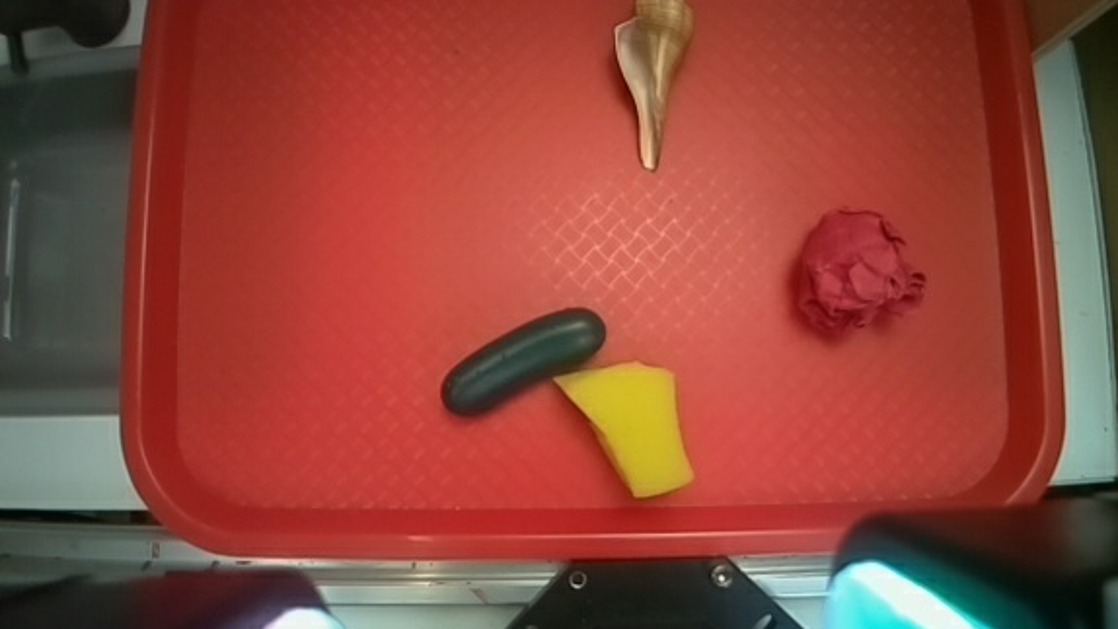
The pickle at 522,363 has a depth from the camera of 26 cm.
From the image, the width of the pickle at 522,363 is estimated at 2 cm.
The longest visible dimension of the pickle at 522,363 is 7 cm.
Seen from the camera, the sponge at 633,425 lies at a depth of 24 cm.
